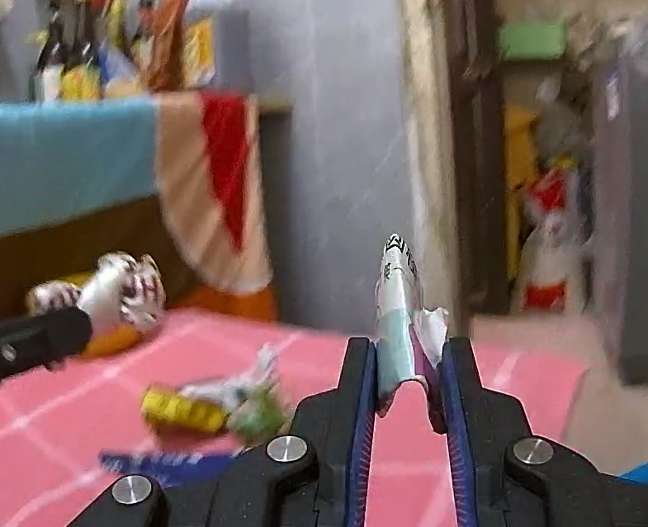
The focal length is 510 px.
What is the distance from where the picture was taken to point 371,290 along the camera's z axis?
883 mm

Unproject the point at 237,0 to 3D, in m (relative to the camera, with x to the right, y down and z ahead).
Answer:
(-0.144, -0.394, 0.694)

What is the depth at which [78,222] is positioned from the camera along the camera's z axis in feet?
1.691

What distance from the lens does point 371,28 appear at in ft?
2.450

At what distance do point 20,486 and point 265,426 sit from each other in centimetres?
18.1

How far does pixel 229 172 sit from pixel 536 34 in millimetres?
1423

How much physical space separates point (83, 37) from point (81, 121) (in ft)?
1.485

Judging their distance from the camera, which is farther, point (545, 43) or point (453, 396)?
point (545, 43)

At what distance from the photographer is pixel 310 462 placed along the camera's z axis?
7.8cm

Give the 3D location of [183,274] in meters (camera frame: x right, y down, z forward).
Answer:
(-0.189, 0.017, 0.665)

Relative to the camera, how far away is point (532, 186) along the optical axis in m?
1.550

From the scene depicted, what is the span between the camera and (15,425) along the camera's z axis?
340 millimetres

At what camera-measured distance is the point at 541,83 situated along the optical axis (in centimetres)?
158.3

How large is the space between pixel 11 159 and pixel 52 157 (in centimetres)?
5.2

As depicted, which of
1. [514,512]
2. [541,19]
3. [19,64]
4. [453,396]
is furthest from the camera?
[541,19]

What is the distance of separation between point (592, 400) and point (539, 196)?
0.729m

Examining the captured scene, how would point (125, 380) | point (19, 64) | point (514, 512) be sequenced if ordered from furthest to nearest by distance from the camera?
point (19, 64)
point (125, 380)
point (514, 512)

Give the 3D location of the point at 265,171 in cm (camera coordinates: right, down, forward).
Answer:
(-10.7, -16.3, 90.0)

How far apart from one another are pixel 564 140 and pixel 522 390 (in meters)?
1.465

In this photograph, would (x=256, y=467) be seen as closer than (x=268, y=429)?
Yes

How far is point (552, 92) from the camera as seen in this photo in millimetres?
1504

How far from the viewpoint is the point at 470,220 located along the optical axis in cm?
158.3

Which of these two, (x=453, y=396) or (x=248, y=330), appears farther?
(x=248, y=330)
